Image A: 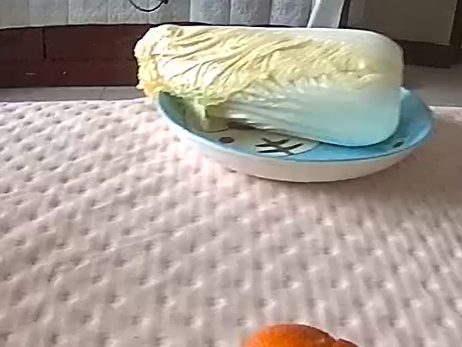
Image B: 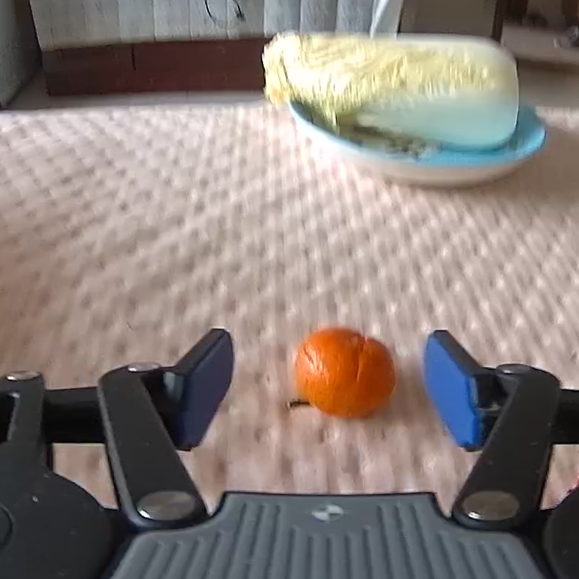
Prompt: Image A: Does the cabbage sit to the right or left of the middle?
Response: right

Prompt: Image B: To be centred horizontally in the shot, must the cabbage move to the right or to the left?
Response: left

